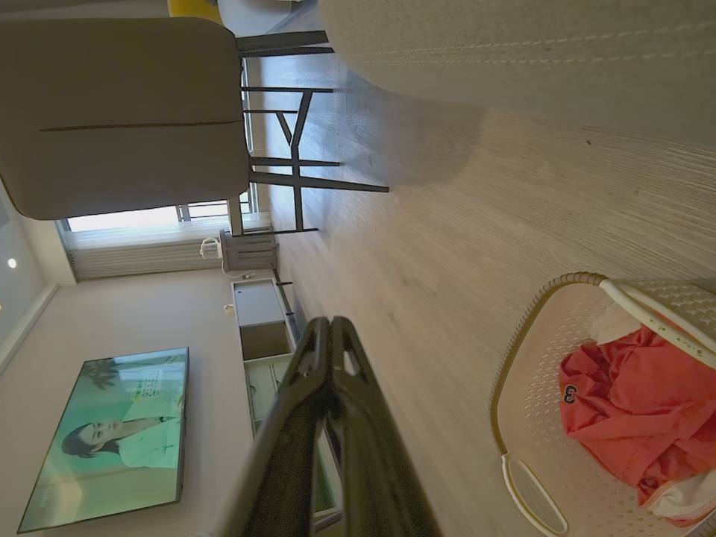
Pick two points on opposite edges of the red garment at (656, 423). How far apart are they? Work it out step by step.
True span ~ 14.7 cm
Endpoints: (631, 333), (673, 480)
Span in the image = sqrt((673 - 631)**2 + (480 - 333)**2) = 153 px
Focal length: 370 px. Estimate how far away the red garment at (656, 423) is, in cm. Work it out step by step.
Depth = focal length * true span / span in the image = 370 * 14.7 / 153 = 35.5 cm
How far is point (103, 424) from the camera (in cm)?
211.8
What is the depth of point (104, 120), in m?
0.773
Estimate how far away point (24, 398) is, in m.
2.357
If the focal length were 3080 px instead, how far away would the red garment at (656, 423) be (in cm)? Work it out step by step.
Depth = focal length * true span / span in the image = 3080 * 14.7 / 153 = 295.9 cm
